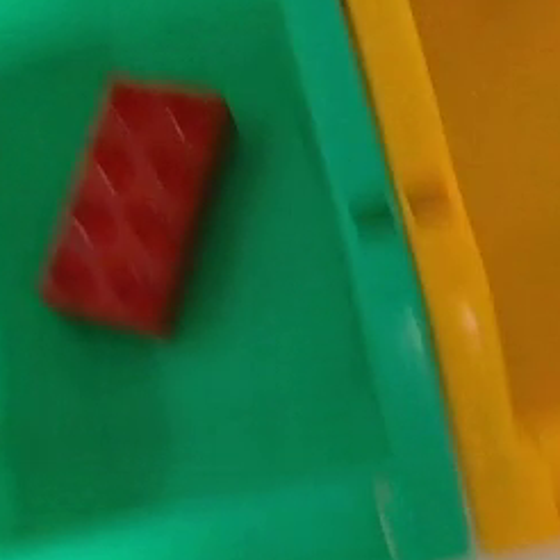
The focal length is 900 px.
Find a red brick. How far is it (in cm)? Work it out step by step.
Pixel: (135, 203)
Edges: (99, 325), (175, 84)
Size in pixels = sqrt((175 - 99)^2 + (325 - 84)^2) = 253 px
Physical size: about 6.4 cm
Distance from the camera = focal length * physical size / size in pixels = 900 * 6.4 / 253 = 22.8 cm
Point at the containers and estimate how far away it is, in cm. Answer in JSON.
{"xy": [119, 533], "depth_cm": 17.8}
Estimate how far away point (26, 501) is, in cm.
22.5
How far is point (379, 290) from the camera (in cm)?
14.9
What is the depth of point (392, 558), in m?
0.179
